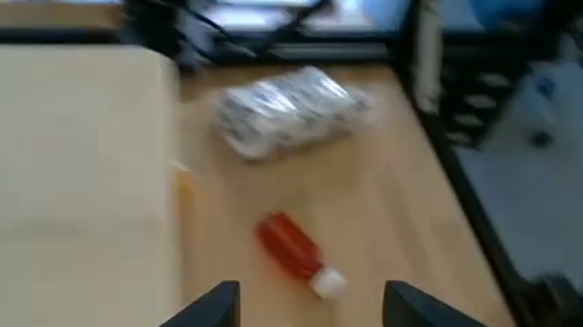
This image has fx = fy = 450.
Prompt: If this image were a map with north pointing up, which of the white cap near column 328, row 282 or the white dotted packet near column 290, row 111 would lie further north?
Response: The white dotted packet

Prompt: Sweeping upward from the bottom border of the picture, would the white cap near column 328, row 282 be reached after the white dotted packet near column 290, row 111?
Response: No

